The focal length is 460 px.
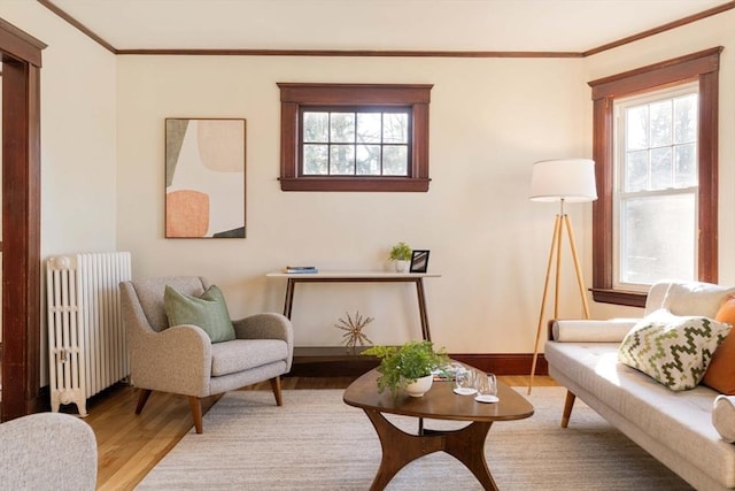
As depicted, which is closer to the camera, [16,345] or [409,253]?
[16,345]

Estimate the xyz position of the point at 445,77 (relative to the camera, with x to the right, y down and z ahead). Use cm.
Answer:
(63, -135, 370)

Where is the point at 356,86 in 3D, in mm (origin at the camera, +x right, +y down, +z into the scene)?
(-87, -1267, 3660)

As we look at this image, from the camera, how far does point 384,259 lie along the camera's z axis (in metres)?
3.68

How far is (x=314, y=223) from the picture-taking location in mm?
3674

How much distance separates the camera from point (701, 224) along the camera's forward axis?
3043 mm

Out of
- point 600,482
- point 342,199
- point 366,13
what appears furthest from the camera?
point 342,199

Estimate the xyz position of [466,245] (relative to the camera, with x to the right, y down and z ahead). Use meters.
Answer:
(0.80, 0.00, 3.70)

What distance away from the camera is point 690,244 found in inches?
124

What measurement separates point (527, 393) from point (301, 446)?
1.71 metres

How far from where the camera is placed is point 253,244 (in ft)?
12.0

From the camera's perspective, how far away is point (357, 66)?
3.68 m

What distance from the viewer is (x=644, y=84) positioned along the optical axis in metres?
3.32

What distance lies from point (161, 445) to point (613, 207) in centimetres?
348

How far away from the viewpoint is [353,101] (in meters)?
3.67

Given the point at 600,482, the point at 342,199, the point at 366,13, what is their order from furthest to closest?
the point at 342,199
the point at 366,13
the point at 600,482

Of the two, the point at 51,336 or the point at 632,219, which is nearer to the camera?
the point at 51,336

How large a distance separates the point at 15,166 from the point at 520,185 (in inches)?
137

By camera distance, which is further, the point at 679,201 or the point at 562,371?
the point at 679,201

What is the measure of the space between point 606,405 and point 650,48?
2.65 m

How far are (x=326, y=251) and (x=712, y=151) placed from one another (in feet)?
9.02

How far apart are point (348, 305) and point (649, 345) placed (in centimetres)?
216

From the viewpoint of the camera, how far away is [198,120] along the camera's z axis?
11.9 feet
